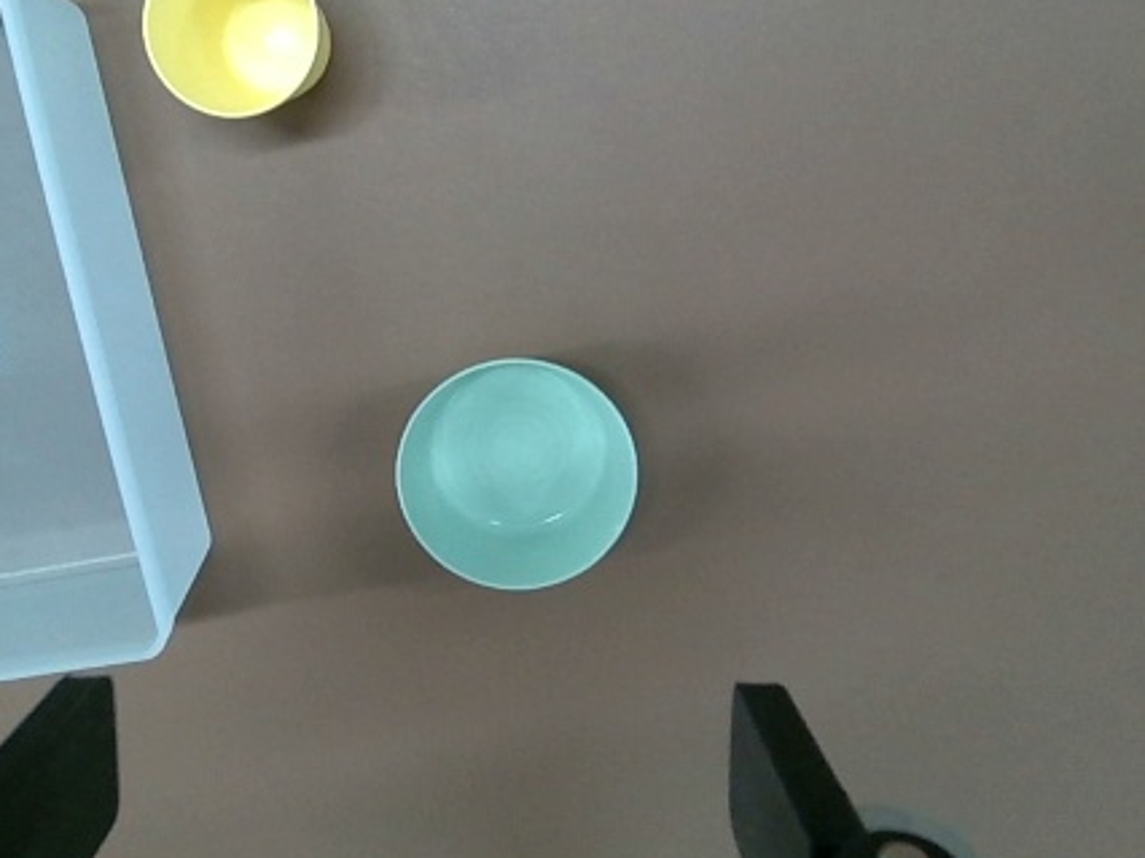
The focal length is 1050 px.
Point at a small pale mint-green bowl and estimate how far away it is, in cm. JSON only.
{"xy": [520, 453], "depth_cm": 56.5}
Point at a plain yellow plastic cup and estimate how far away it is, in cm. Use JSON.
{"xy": [232, 22], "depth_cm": 52.1}
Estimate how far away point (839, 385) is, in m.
0.551
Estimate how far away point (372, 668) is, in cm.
58.8
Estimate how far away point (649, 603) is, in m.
0.576
